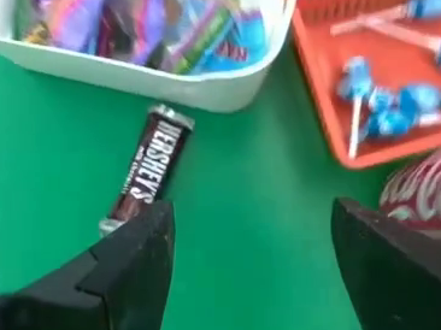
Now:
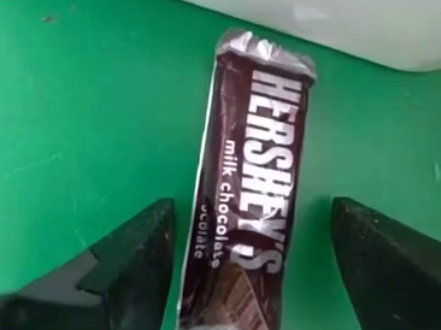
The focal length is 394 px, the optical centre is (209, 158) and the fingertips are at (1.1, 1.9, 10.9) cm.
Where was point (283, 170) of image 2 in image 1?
[164, 164]
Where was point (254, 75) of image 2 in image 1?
[160, 122]
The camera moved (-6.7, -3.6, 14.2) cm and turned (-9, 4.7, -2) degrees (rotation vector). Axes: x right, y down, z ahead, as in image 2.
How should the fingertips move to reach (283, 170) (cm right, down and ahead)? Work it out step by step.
In image 1: (164, 164)
Lens distortion: small
Without the rotation = (164, 164) rotated by (9, -4.7, 2) degrees = (131, 99)
Shift in x = 131 - 283 = -152 px
Pixels from centre = 131 - 209 = -78 px
Depth = (focal length · move right - pixels from centre · move ahead) / shift = (394 · (-6.7) - (-78) · 14.2) / (-152) = (-2639.8 - (-1107.6)) / (-152) = -1532.2 / (-152) = 10.1 cm
Right of the camera = (x - centre x) · depth / focal length = (283 - 209) · 10.1 / 394 = 1.9 cm
Down from the camera = (y - centre y) · depth / focal length = (170 - 158) · 10.1 / 394 = 0.3 cm
From the fingertips = (right, down, depth) - fingertips = (1.9, 0.3, 10.1) - (1.1, 1.9, 10.9) = (0.8, -1.6, -0.8) cm
Would closing now pinch that exact spot? maybe
